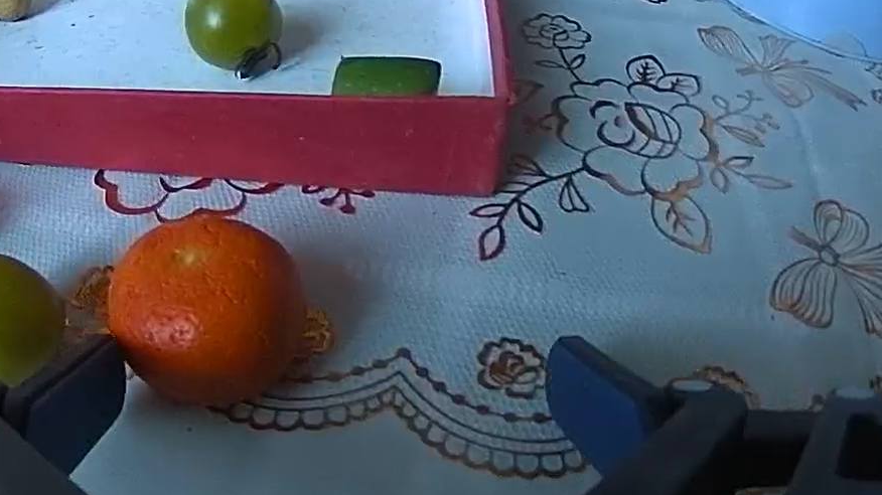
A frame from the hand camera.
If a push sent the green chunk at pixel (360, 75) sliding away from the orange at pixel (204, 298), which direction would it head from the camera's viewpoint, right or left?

right

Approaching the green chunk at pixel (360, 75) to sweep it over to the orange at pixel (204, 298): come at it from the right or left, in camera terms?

right

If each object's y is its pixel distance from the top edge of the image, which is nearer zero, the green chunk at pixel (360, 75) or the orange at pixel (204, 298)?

the green chunk

